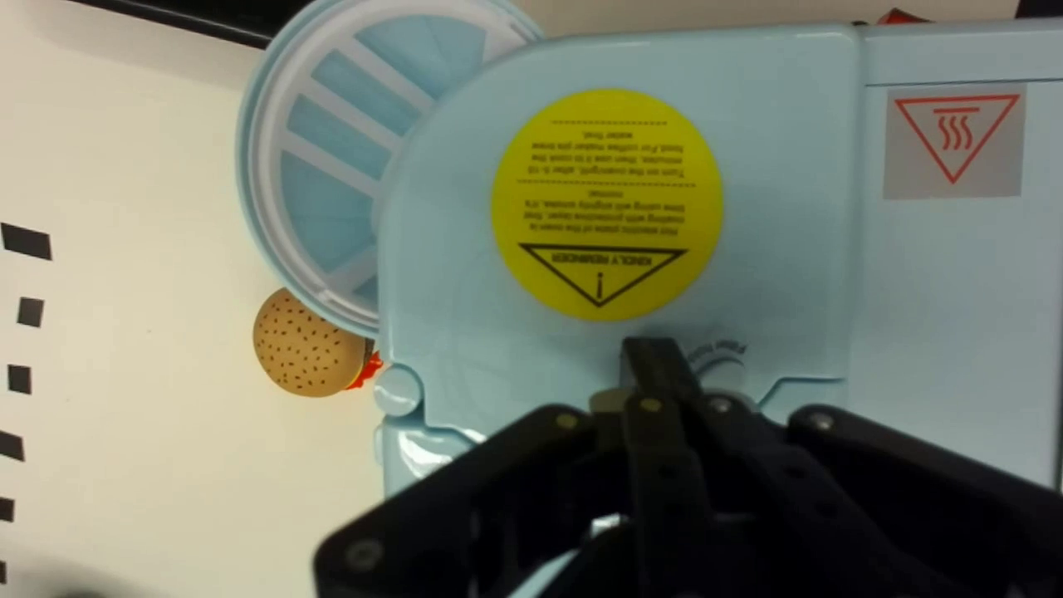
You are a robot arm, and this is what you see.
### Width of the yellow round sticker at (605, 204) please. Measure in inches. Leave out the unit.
2.6

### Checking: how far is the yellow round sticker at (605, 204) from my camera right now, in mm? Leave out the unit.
173

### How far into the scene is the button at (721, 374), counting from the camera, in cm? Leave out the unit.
17.3

